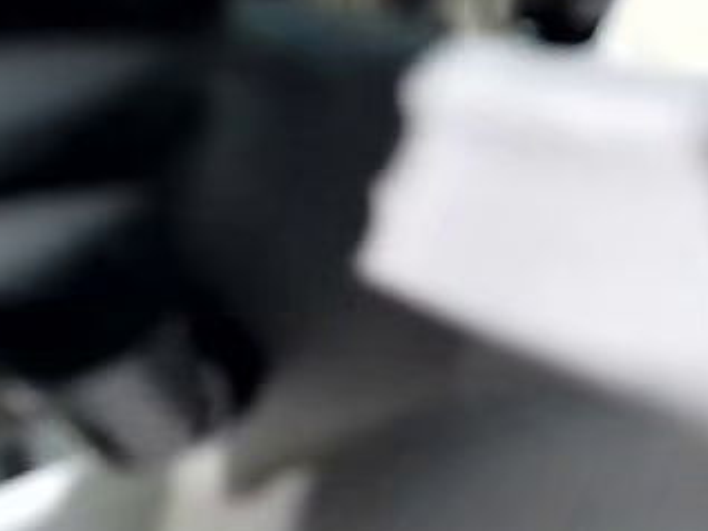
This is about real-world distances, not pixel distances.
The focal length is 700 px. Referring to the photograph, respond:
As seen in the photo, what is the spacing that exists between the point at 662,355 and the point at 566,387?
0.052 ft

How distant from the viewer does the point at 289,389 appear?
103mm

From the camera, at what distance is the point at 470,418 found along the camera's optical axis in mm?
98

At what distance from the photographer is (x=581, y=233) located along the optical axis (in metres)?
0.092

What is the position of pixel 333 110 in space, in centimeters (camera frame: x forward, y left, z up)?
(10.5, 0.3, 2.3)

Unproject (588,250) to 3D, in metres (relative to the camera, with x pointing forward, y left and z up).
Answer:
(0.091, -0.030, 0.002)

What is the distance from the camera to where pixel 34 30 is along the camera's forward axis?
0.074m

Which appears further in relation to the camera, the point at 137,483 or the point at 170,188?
the point at 137,483

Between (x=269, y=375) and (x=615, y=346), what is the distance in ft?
0.158

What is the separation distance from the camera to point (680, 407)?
8.9 centimetres

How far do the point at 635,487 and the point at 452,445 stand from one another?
0.024 meters

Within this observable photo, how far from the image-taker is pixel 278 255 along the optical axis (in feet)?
0.337

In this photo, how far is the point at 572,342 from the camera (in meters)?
0.088

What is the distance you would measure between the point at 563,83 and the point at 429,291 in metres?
0.031

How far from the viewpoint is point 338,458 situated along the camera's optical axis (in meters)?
0.099

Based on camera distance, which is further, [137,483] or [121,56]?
[137,483]

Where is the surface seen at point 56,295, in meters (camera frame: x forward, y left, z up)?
(0.077, 0.032, -0.003)

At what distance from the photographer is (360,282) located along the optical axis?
0.104 metres

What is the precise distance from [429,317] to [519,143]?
0.029m
